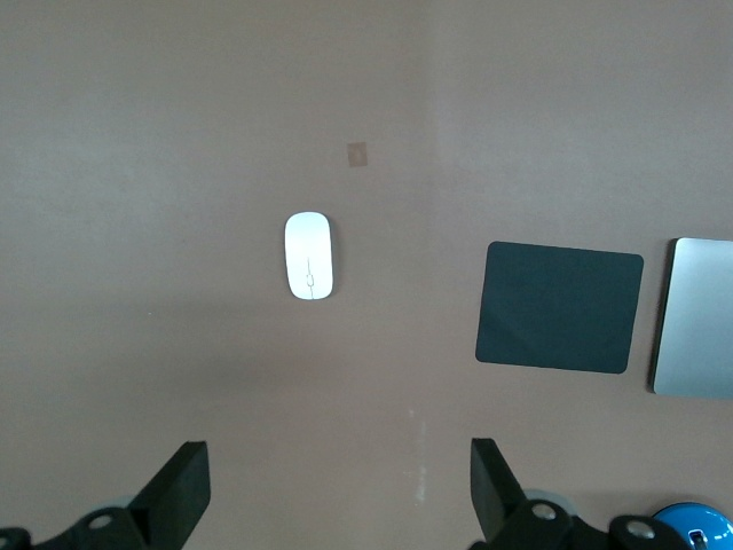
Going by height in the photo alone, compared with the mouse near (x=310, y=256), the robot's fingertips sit lower.
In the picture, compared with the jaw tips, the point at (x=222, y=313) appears higher.
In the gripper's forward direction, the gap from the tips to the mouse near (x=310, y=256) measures 41.4 cm.
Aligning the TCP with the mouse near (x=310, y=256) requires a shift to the left.
